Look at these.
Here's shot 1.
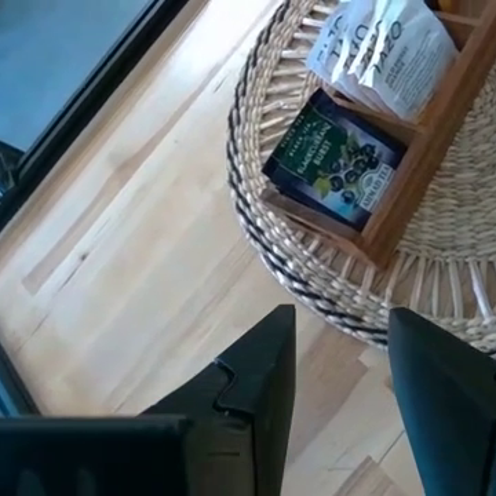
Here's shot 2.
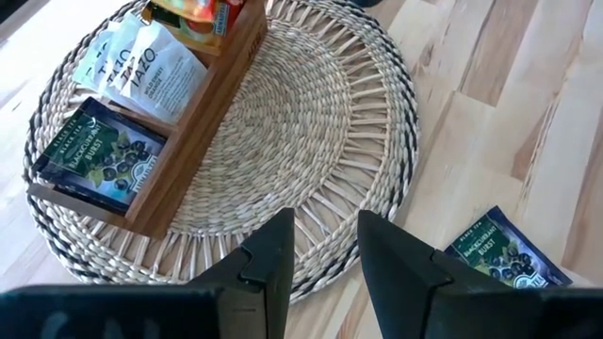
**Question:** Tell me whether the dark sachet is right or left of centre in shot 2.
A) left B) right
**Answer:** A)

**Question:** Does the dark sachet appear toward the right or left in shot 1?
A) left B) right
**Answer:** B)

